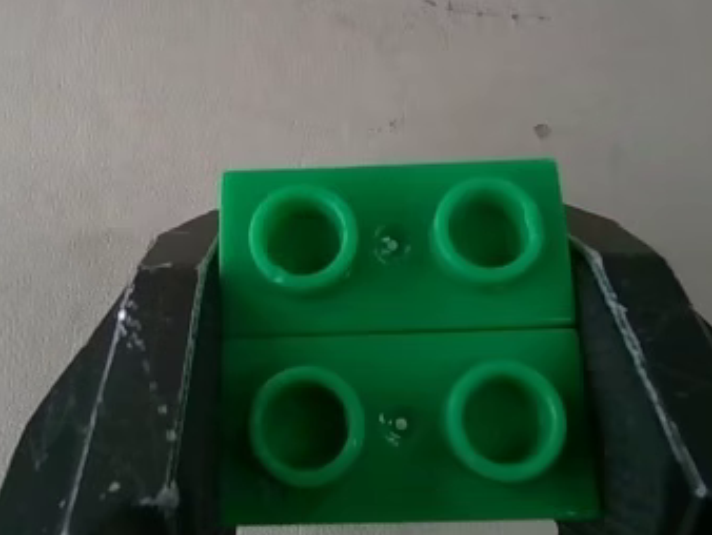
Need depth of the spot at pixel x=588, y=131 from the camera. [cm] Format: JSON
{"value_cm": 12.8}
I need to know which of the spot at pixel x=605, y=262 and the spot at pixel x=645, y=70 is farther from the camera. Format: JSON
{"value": "spot at pixel x=645, y=70"}
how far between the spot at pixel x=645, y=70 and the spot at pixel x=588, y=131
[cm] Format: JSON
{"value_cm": 1.5}
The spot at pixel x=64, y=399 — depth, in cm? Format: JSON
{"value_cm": 6.8}
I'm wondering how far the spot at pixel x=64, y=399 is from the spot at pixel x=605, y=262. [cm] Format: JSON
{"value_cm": 4.9}
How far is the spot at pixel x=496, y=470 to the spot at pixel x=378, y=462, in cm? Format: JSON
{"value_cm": 1.0}
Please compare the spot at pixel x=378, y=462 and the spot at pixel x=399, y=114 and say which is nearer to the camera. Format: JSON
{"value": "spot at pixel x=378, y=462"}
